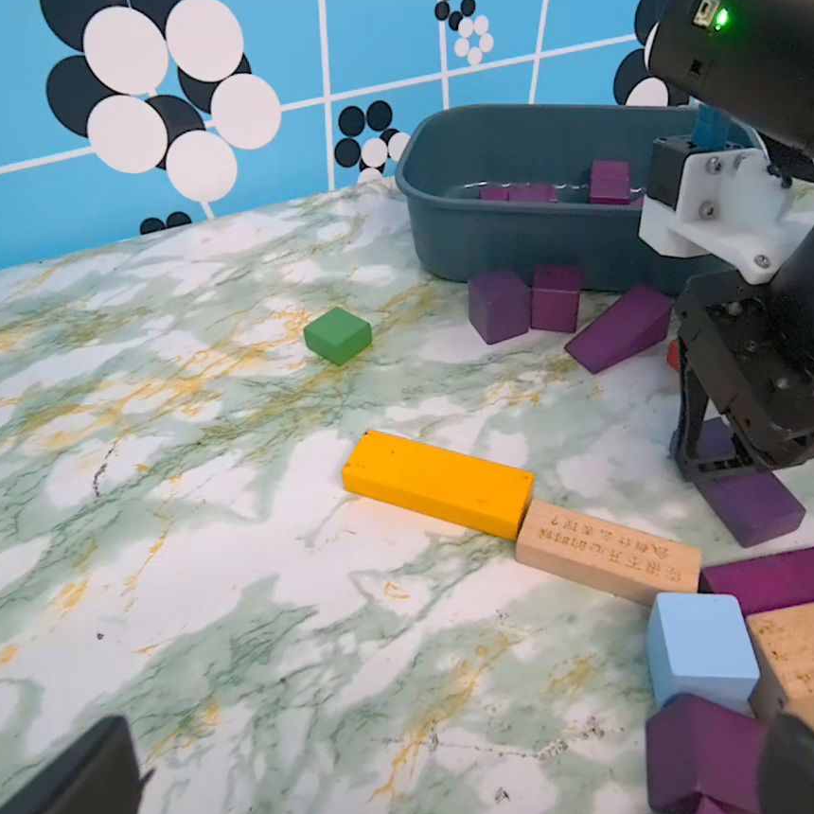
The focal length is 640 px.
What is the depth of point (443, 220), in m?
0.409
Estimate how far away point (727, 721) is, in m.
0.219
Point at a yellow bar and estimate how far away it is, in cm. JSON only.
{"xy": [437, 486], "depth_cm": 30.5}
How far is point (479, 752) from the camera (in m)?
0.233
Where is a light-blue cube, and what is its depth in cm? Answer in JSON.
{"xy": [699, 646], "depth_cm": 22.7}
